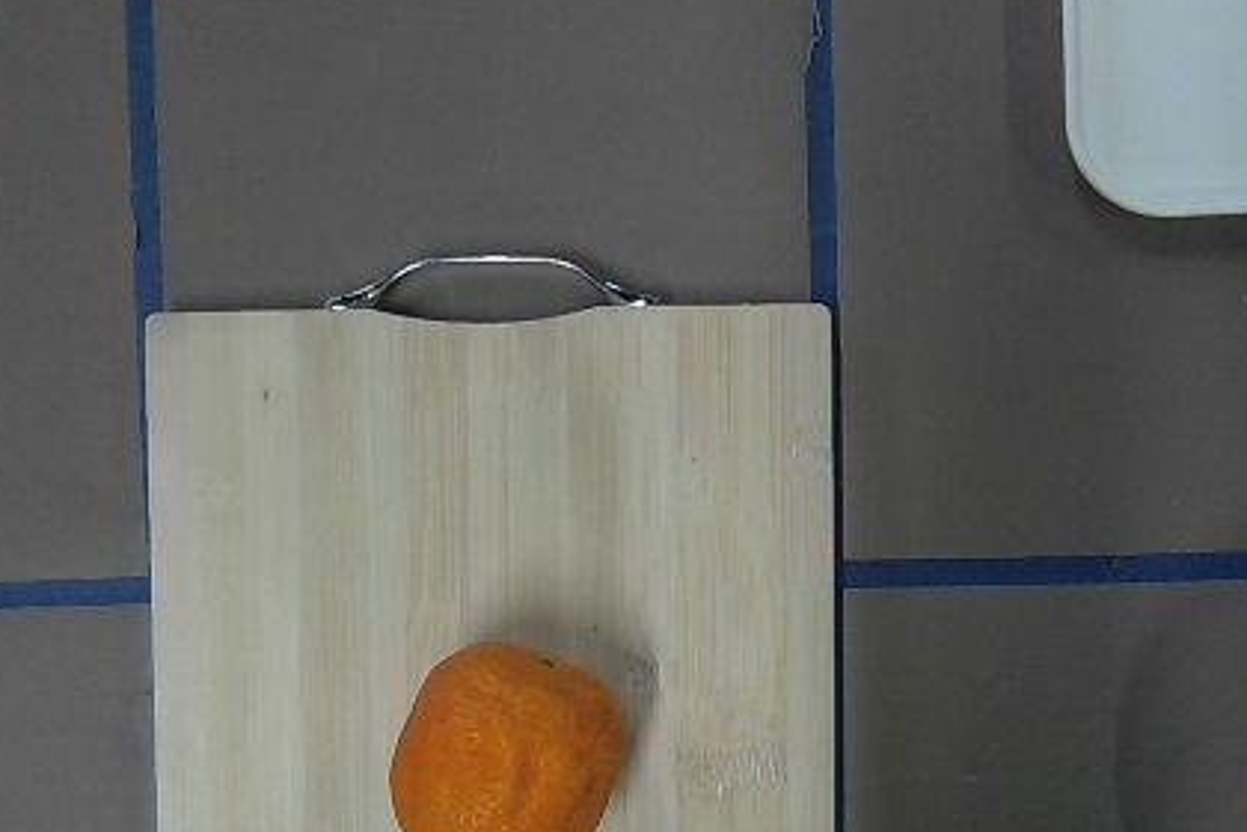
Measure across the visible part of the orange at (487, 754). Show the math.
True size ≈ 6.8 cm
Edge pixels: (408, 723), (606, 802)
Size in pixels = sqrt((606 - 408)^2 + (802 - 723)^2) = 213 px
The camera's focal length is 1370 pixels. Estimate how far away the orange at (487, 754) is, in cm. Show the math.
Depth = focal length * true size / size in pixels = 1370 * 6.8 / 213 = 43.7 cm
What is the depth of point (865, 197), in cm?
47.9
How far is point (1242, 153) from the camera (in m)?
0.471
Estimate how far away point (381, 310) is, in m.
0.486
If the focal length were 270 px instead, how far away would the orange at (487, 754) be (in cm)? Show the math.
Depth = focal length * true size / size in pixels = 270 * 6.8 / 213 = 8.6 cm
